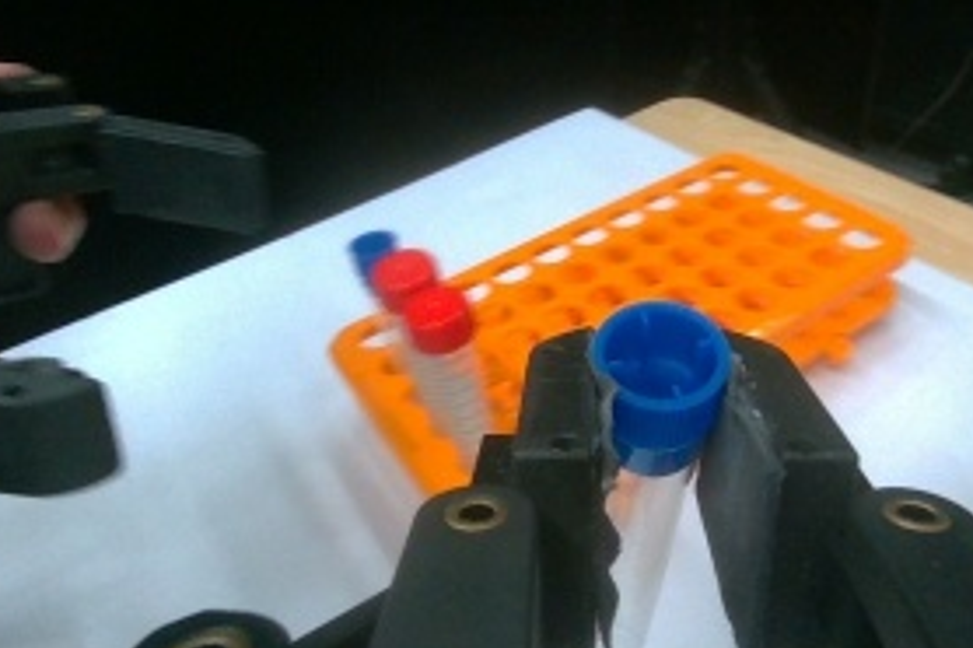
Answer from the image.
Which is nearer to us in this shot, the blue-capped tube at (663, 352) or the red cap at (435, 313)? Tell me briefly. The blue-capped tube is in front.
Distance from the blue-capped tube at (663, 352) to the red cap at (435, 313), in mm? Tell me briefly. Straight line: 143mm.
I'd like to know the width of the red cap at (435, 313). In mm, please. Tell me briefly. About 19mm.
